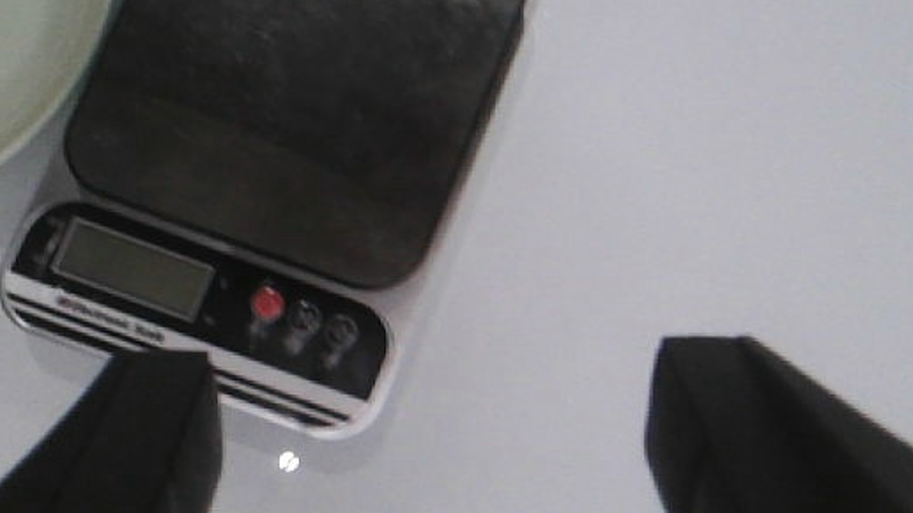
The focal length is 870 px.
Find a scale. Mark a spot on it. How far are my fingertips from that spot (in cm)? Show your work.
Where the fingertips would meet: pixel (436, 409), depth ≈ 11.7 cm
Scale: pixel (296, 80), depth ≈ 31.5 cm
Ahead = object depth − fingertip depth = 31.5 − 11.7 = 19.8 cm
Right of the fingertips ≈ -4.6 cm
Down from the fingertips ≈ -6.4 cm
Distance = √(ahead² + right² + down²) = √(19.8² + (-4.6)² + (-6.4)²) = 21.3 cm
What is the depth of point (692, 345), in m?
0.112
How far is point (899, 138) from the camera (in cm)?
36.6
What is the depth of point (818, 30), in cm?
37.0
